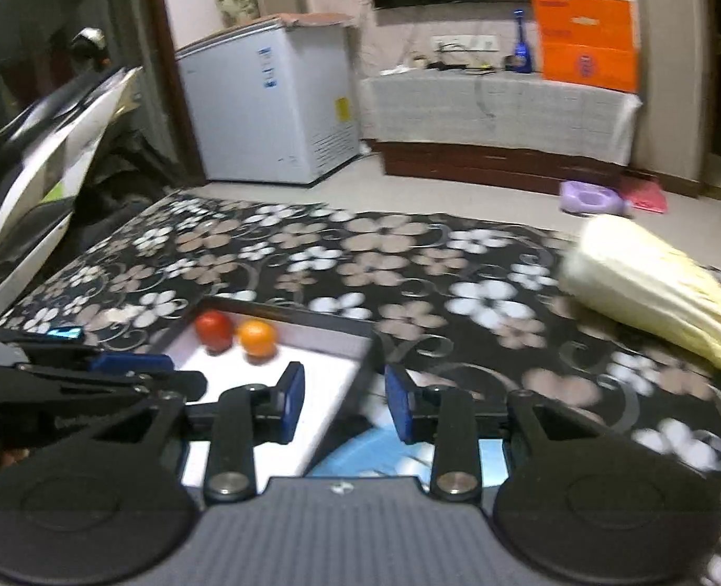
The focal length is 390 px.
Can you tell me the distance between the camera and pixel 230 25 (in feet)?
6.388

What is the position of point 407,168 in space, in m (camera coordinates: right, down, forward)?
(0.235, -0.608, 1.842)

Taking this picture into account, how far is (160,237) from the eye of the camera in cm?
57.5

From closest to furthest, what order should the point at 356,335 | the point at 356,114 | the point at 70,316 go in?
the point at 356,335, the point at 70,316, the point at 356,114

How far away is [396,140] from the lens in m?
1.764

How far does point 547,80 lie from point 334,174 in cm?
119.2

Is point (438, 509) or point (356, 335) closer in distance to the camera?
point (438, 509)

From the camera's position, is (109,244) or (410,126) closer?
(109,244)

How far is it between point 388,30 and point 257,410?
2.241 meters

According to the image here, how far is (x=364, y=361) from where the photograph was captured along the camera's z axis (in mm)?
266

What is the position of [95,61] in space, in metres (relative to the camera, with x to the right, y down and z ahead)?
(-0.917, -0.798, 0.936)

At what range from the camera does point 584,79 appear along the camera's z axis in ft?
3.879

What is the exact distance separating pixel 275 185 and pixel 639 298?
196.8 cm

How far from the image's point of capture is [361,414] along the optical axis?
268 mm

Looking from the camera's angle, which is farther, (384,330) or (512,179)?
(512,179)

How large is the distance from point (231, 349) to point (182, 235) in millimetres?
314

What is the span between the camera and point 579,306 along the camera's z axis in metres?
0.328

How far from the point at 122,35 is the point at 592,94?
2.540 metres

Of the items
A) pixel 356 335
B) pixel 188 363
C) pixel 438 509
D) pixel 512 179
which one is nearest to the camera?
pixel 438 509

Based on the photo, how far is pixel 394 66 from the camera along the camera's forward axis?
189.3 cm

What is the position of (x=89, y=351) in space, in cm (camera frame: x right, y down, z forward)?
(-16.3, 3.7, 19.3)

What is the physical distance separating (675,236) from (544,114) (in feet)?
2.430

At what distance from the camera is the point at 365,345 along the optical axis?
300 mm
